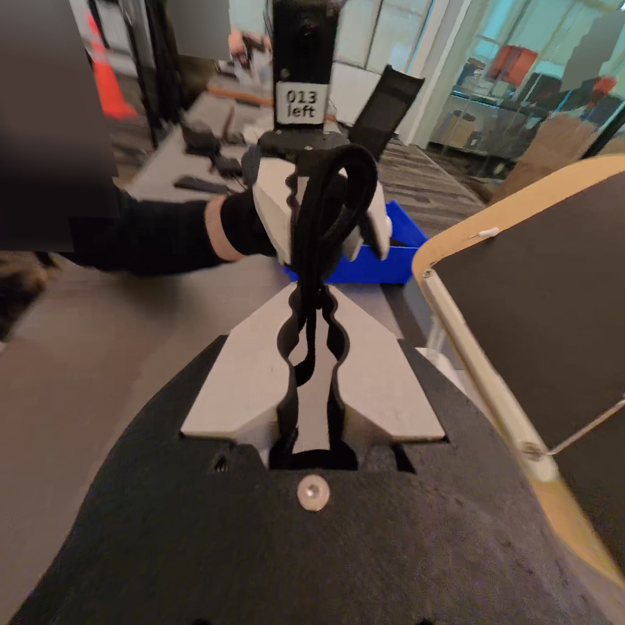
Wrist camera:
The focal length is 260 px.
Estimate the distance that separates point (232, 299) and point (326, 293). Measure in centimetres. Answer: approximately 36.6cm
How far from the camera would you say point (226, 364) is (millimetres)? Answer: approximately 83mm
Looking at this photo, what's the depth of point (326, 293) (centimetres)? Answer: approximately 12.3cm
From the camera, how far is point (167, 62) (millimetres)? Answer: approximately 1562mm
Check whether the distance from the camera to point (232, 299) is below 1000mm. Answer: yes
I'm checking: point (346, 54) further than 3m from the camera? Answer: yes
